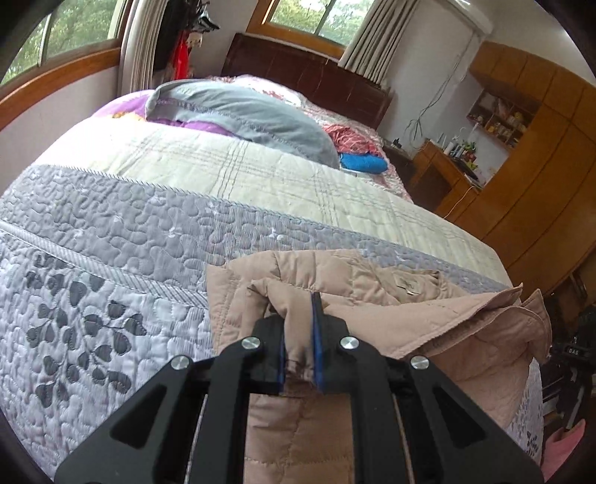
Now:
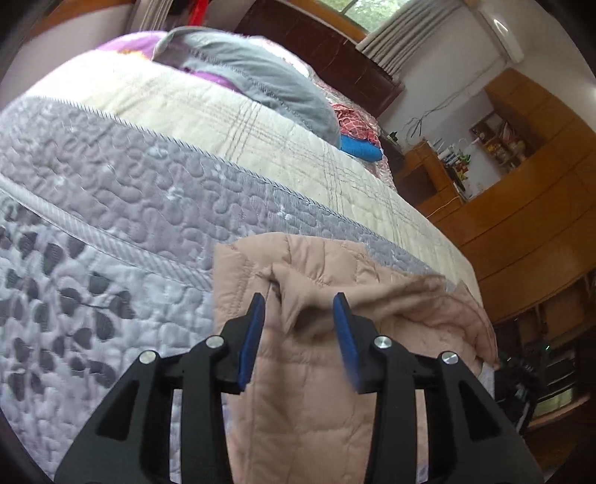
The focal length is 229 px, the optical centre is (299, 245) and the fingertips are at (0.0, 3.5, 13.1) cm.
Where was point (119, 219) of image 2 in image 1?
[130, 258]
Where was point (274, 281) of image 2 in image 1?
[259, 291]
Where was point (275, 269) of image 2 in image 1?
[262, 281]
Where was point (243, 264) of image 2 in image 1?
[229, 278]
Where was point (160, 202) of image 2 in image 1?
[163, 240]
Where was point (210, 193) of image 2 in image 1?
[205, 227]
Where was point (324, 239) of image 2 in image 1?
[314, 250]
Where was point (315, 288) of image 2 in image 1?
[298, 295]
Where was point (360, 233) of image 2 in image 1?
[358, 240]
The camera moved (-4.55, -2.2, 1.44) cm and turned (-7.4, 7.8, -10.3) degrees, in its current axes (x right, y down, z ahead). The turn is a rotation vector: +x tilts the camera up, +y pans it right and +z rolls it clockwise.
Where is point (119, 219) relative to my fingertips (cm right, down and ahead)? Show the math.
In image 1: (130, 258)
Lens distortion: too large to triangulate
Estimated depth ≈ 15.2 cm
Right of the camera ≈ -15.7 cm
Down from the camera ≈ -2.3 cm
From the fingertips = (right, down, depth) − fingertips = (-15.7, -2.3, 15.2) − (0.0, 3.5, 13.1) = (-15.7, -5.8, 2.1) cm
Between the fingers? no
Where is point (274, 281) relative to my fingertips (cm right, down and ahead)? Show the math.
In image 1: (259, 291)
Lens distortion: small
Corrected for the turn = (259, 291) rotated by (7.4, -7.8, 10.3) degrees = (222, 251)
Parallax in x = 222 − 274 = -52 px
Pixels from centre = 222 − 299 = -77 px
Depth = (focal length × move right − pixels from centre × move ahead) ÷ parallax = (229 × (-4.55) − (-77) × 1.44) ÷ (-52) = (-1041.95 − (-110.88)) ÷ (-52) = -931.07 ÷ (-52) = 17.9 cm
Right of the camera = (x − centre x) × depth ÷ focal length = (274 − 299) × 17.9 ÷ 229 = -2.0 cm
Down from the camera = (y − centre y) × depth ÷ focal length = (281 − 245) × 17.9 ÷ 229 = 2.8 cm
From the fingertips = (right, down, depth) − fingertips = (-2.0, 2.8, 17.9) − (0.0, 3.5, 13.1) = (-2.0, -0.7, 4.8) cm
Between the fingers? no
